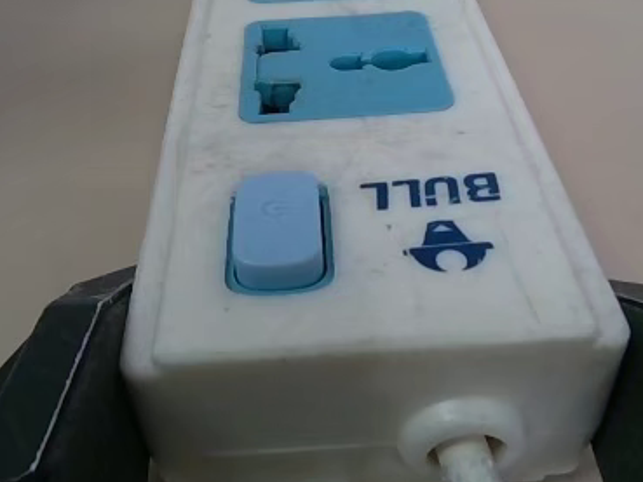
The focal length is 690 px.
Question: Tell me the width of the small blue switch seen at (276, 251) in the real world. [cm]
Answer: About 1.0 cm.

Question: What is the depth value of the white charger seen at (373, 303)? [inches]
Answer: That's 2.9 in.

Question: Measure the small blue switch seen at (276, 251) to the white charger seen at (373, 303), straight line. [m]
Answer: It comes to 0.012 m.

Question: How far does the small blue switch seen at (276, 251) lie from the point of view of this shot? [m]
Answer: Estimated at 0.076 m.

